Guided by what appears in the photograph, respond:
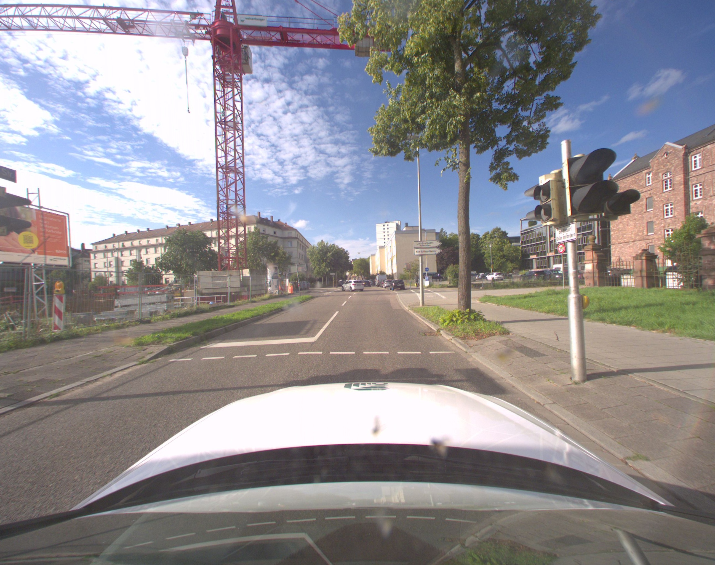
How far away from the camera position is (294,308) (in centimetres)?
1680

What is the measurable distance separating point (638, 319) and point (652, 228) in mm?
54429

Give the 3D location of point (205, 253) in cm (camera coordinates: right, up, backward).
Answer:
(-2382, 400, -4045)

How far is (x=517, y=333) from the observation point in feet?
21.1

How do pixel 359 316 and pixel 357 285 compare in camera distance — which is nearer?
pixel 359 316

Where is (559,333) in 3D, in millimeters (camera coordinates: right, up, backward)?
(4459, -1189, -6068)

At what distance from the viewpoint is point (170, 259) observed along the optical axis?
40.7 m

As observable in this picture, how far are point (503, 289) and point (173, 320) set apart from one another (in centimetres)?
2586

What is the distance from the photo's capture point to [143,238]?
78.1 metres

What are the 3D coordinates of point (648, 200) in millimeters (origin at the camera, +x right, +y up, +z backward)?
(45929, 12660, -43005)

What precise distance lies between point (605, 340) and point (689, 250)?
13.5 meters

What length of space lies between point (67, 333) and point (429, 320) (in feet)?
36.0

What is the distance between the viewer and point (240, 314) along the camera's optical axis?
12119 mm

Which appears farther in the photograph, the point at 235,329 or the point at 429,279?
the point at 429,279

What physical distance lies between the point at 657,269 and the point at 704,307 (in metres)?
11.7

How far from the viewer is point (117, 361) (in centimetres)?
569

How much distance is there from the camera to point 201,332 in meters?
8.10

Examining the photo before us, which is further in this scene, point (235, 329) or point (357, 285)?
point (357, 285)

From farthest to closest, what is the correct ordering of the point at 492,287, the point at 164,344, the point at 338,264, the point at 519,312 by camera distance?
the point at 338,264, the point at 492,287, the point at 519,312, the point at 164,344

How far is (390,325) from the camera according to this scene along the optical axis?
29.4 feet

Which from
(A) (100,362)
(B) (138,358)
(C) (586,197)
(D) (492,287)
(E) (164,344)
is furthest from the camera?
(D) (492,287)

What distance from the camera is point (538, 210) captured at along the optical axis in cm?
382

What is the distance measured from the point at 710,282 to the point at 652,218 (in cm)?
4496
